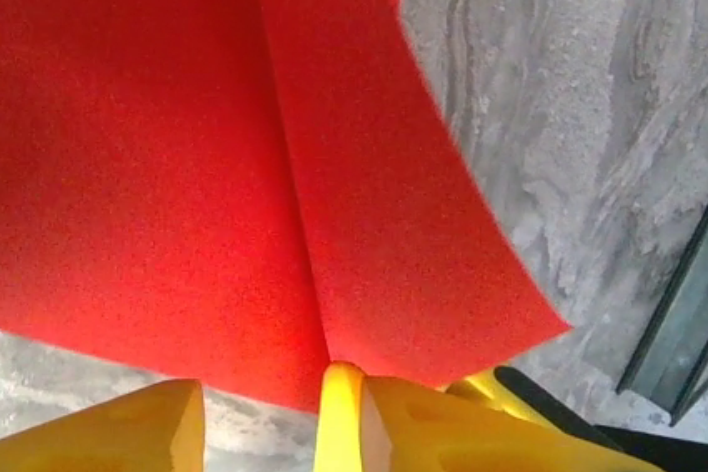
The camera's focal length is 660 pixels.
how much to move the arm left or right and up or down so it lines up with the red paper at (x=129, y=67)
A rough figure will do. 24 mm to the left and 42 mm up
How far forward is the red paper, measured from the fingertips along where the gripper points? A rough figure will do. ~30 mm
